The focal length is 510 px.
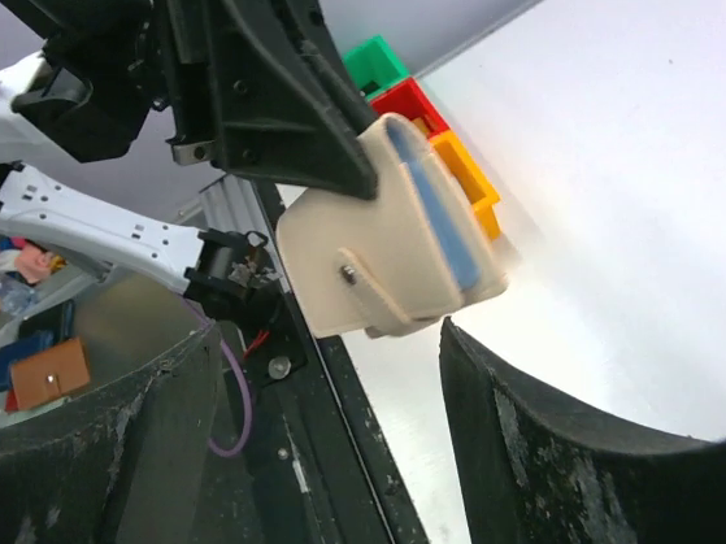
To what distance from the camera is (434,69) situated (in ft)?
2.537

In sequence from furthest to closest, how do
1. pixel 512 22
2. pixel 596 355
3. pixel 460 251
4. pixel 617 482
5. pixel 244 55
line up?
pixel 512 22 → pixel 596 355 → pixel 244 55 → pixel 460 251 → pixel 617 482

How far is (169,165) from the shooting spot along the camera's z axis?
79.3 centimetres

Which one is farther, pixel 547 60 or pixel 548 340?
pixel 547 60

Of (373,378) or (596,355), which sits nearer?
(596,355)

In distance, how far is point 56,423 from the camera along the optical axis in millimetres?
80

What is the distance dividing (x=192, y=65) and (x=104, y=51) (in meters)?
0.091

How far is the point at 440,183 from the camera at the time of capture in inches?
7.45

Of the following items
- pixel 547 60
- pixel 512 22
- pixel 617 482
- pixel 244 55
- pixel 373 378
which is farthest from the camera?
pixel 512 22

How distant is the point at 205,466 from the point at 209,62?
507 mm

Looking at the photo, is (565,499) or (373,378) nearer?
(565,499)

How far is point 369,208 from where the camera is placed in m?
0.204

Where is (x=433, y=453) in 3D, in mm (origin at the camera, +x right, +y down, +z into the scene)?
(68, 178, 501)

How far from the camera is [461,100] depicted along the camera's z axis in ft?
2.341

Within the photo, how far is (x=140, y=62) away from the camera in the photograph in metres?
0.268

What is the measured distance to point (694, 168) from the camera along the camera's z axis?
53.4 cm

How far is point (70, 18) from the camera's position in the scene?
0.249 metres

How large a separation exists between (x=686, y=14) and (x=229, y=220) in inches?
26.45

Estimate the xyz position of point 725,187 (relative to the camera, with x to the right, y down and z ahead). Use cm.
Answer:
(36.2, -8.4, 51.2)

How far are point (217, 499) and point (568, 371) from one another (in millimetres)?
401

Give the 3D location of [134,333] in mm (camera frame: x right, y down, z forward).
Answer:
(-340, 91, 746)

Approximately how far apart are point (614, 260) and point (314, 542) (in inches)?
16.31

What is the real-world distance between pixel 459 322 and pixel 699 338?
0.720 ft
